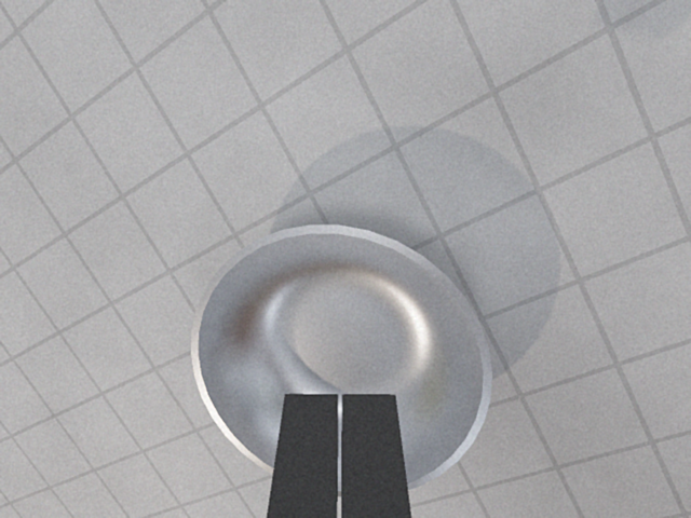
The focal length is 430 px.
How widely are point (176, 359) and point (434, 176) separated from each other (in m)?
0.15

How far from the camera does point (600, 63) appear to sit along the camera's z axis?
0.470 ft

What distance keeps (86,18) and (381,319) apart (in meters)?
0.17

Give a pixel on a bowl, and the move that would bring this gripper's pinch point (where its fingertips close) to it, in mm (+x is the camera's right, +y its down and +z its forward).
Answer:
[341,342], offset (0, 3, 94)

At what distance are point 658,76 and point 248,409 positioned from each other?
20.0 centimetres

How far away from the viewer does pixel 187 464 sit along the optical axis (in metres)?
0.23

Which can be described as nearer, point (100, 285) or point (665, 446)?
point (665, 446)

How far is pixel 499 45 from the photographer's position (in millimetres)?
147

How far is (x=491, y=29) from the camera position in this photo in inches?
5.76

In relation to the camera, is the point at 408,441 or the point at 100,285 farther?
the point at 100,285

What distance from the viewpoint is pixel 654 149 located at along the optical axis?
147 mm

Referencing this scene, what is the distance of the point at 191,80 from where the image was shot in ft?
0.56

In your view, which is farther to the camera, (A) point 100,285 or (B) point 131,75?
(A) point 100,285

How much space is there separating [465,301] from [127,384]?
18.2cm

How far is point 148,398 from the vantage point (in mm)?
224

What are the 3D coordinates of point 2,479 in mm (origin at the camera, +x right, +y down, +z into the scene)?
(-214, 138, 266)

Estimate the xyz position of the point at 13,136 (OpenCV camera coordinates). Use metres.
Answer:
(-0.151, -0.056, 0.194)

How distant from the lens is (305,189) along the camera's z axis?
0.575ft
